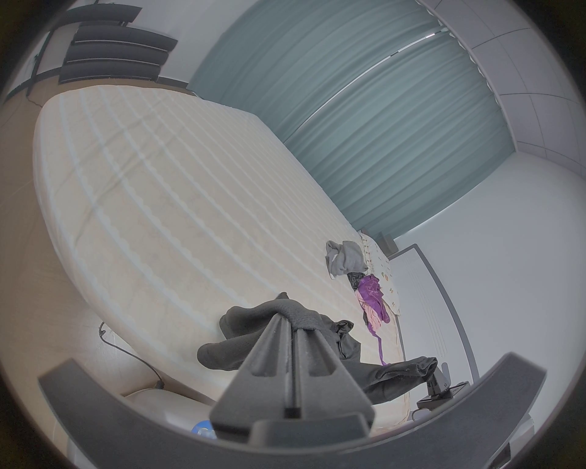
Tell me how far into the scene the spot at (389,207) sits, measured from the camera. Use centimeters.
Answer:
Roughly 161.1 centimeters from the viewpoint.
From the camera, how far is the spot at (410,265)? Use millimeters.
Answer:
Its depth is about 1271 millimeters.
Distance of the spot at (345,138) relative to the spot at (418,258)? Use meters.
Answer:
Somewhere around 1.364 meters.
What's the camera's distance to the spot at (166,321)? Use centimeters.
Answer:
Maybe 17.9 centimeters.
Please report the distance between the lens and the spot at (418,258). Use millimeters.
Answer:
1258 millimeters from the camera.
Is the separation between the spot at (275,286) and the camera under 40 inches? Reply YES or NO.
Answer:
YES
